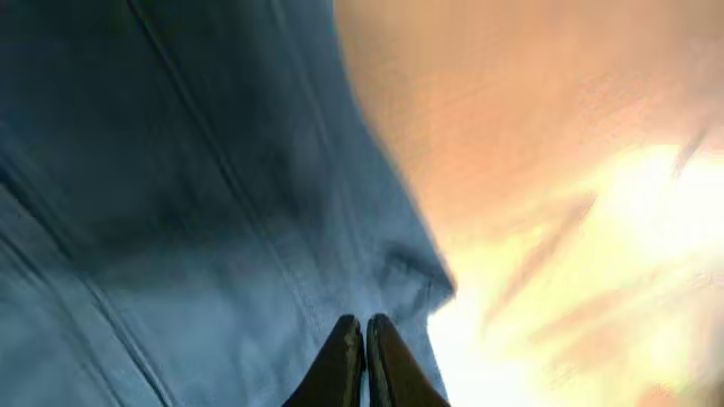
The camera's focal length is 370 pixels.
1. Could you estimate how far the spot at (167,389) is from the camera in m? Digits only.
0.141
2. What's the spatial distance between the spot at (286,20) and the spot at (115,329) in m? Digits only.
0.132
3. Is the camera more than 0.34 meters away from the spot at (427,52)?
No.
